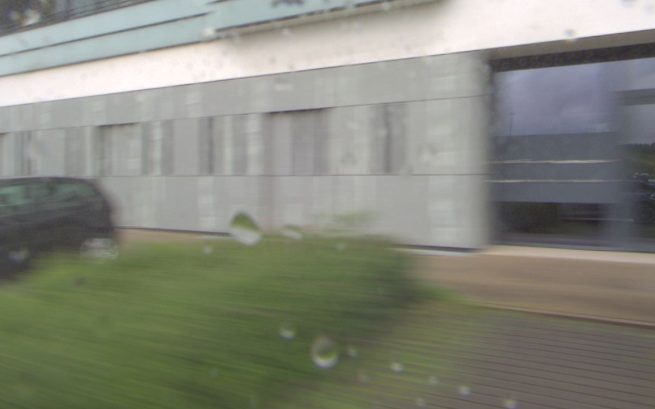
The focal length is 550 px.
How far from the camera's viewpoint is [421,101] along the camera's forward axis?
9722 millimetres

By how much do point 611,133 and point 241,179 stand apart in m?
6.90

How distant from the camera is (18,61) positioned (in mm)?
15512

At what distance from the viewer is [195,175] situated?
1227cm

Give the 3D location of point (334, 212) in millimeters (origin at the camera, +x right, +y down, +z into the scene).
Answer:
(124, 145, 10610)

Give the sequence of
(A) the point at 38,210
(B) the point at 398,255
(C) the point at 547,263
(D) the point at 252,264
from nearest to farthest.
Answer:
(D) the point at 252,264 < (B) the point at 398,255 < (A) the point at 38,210 < (C) the point at 547,263

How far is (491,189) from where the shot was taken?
1017 centimetres

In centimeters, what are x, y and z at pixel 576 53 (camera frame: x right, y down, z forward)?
(413, -242, 938)

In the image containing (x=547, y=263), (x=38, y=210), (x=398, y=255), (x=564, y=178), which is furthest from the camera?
(x=564, y=178)

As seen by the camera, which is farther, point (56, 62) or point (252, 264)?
point (56, 62)

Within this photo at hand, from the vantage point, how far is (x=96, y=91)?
13793mm

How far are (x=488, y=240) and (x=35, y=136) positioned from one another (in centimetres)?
1236

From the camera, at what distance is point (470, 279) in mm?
7765

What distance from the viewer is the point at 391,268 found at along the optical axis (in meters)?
5.54

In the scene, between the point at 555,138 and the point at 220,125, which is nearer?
the point at 555,138

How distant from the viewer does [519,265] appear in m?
8.71

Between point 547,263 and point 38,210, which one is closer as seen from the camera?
point 38,210

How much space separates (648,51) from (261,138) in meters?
6.96

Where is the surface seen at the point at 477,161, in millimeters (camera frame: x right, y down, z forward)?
(2461, -689, 9313)

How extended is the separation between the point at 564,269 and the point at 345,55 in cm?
517

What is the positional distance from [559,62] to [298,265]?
24.3ft

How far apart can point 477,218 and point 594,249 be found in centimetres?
213

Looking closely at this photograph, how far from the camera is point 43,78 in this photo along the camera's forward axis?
14.8 metres
